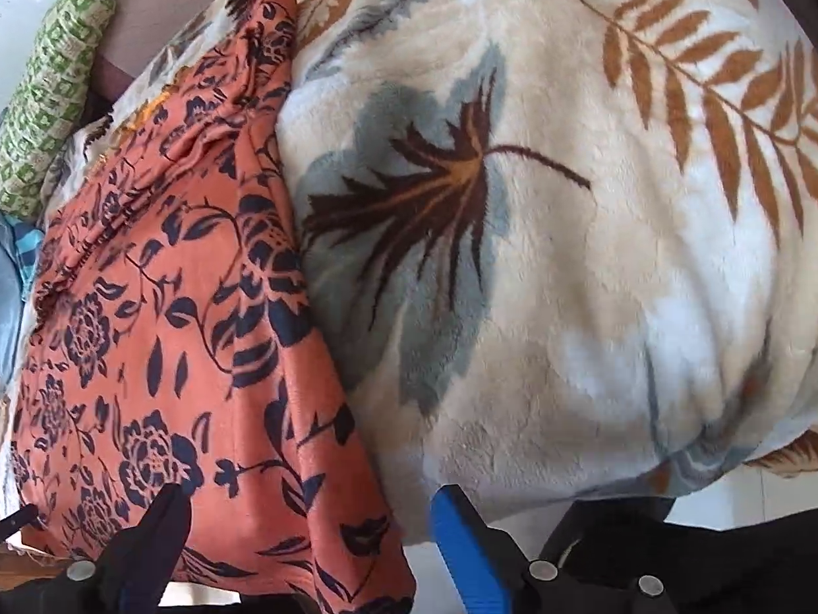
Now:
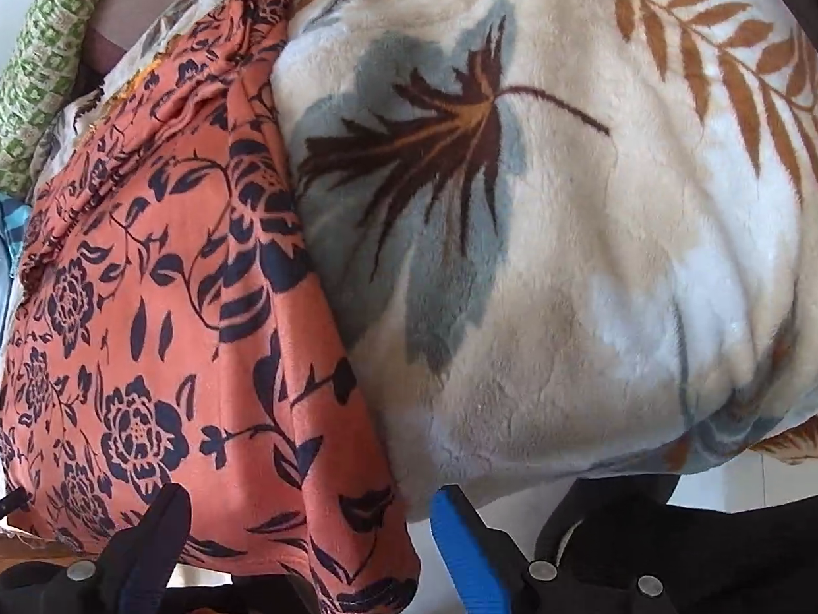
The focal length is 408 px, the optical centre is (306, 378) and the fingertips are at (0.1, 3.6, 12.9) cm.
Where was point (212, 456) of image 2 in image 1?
[226, 486]
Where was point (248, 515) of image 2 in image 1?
[258, 540]
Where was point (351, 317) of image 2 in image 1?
[351, 367]
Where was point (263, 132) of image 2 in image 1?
[269, 187]
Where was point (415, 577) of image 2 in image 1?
[411, 595]
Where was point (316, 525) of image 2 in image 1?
[320, 550]
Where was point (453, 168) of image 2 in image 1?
[444, 225]
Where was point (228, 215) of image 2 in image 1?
[238, 267]
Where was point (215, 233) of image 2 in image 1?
[227, 281]
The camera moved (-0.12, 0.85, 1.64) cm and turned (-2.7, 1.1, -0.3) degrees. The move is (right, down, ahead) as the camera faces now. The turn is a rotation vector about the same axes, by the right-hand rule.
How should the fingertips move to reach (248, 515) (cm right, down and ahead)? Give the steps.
Match in image 1: (258, 540)
Lens distortion: small
Corrected for the turn = (258, 540) rotated by (2.7, -1.1, 0.3) degrees = (250, 518)
Disparity in y = 518 − 515 = 3 px, too small to triangulate
Estimated depth ≈ 16.5 cm
Right of the camera ≈ -2.5 cm
Down from the camera ≈ 5.8 cm
From the fingertips = (right, down, depth) − fingertips = (-2.5, 5.8, 16.5) − (0.1, 3.6, 12.9) = (-2.6, 2.2, 3.6) cm
Between the fingers? no
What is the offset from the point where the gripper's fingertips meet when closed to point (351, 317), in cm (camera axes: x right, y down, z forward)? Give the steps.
Match in image 1: (351, 367)
Lens distortion: small
Corrected for the turn = (351, 367) rotated by (2.7, -1.1, 0.3) degrees = (343, 348)
Disparity in y = 348 − 317 = 31 px
Pixels from centre = 348 − 378 = -30 px
Depth = (focal length × move down − pixels from centre × move ahead) / disparity = (408 × 0.85 − (-30) × 1.64) / 31 = (346.8 − (-49.2)) / 31 = 396 / 31 = 12.8 cm
Right of the camera = (x − centre x) × depth / focal length = (351 − 306) × 12.8 / 408 = 1.4 cm
Down from the camera = (y − centre y) × depth / focal length = (317 − 378) × 12.8 / 408 = -1.9 cm
From the fingertips = (right, down, depth) − fingertips = (1.4, -1.9, 12.8) − (0.1, 3.6, 12.9) = (1.3, -5.5, -0.1) cm
Between the fingers? no
